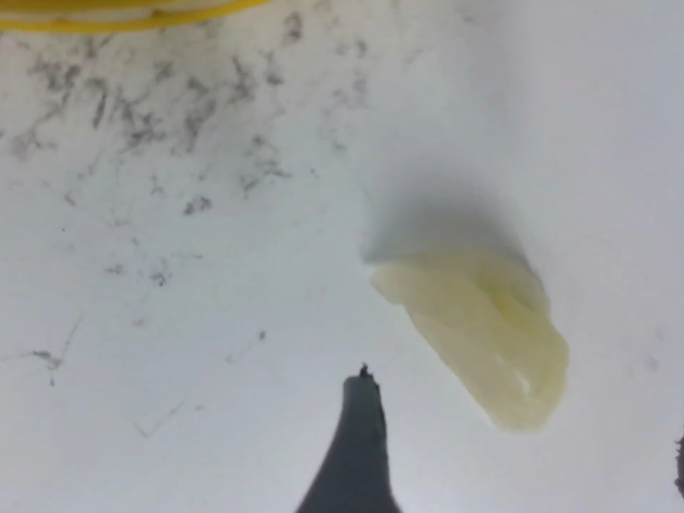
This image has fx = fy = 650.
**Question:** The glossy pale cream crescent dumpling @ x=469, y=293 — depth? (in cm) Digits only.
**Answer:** 15.6

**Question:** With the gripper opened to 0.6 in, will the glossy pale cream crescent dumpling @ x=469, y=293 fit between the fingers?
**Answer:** No

